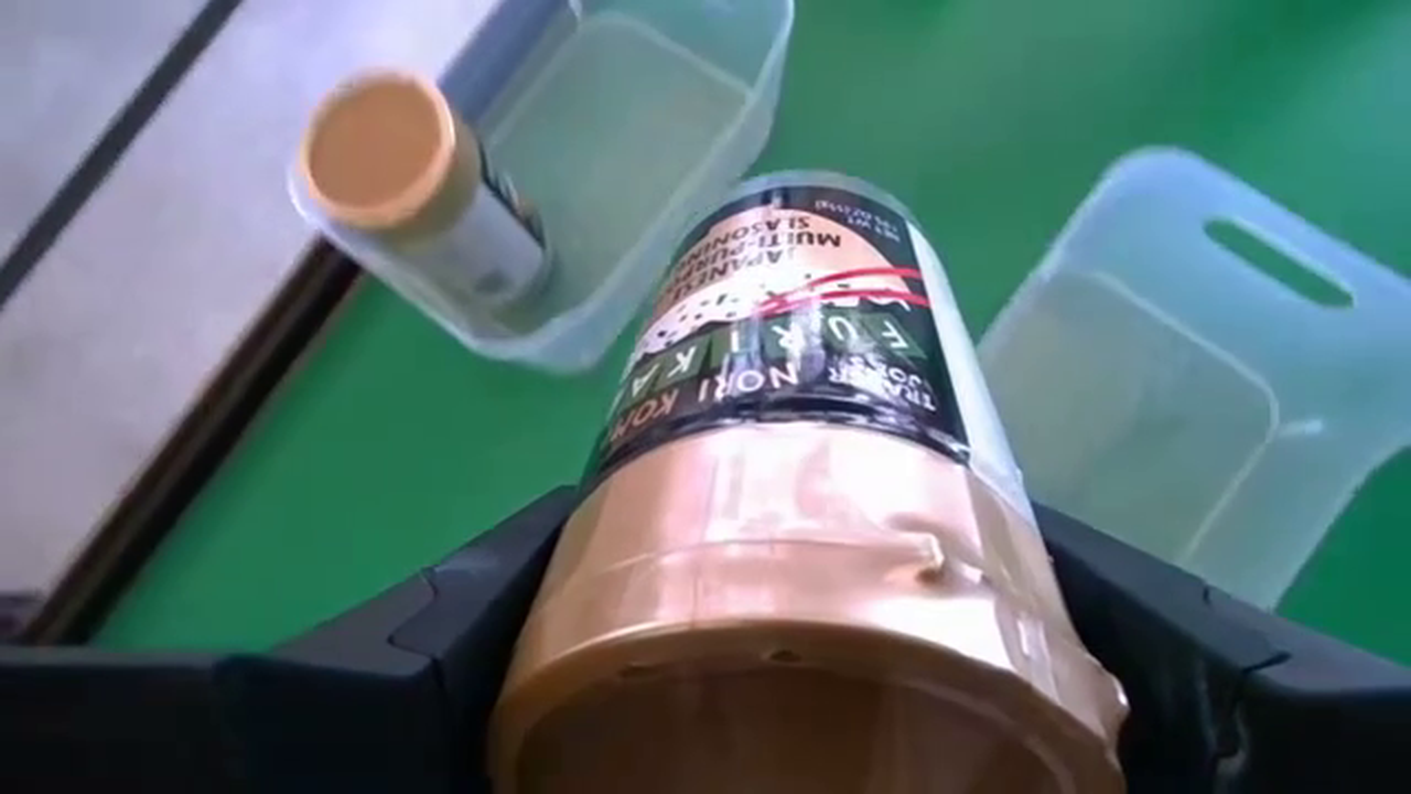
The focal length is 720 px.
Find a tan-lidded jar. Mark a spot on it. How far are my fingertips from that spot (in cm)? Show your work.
Where the fingertips would meet: pixel (778, 528), depth ≈ 11.0 cm
Tan-lidded jar: pixel (400, 177), depth ≈ 24.7 cm
Forward = object depth - fingertip depth = 24.7 - 11.0 = 13.7 cm
Right of the fingertips ≈ -11.9 cm
Down from the fingertips ≈ -9.8 cm
Distance = √(forward² + right² + down²) = √(13.7² + (-11.9)² + (-9.8)²) = 20.6 cm
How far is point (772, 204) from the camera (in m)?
0.125
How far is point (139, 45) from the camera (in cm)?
142.0
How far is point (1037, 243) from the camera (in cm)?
33.7
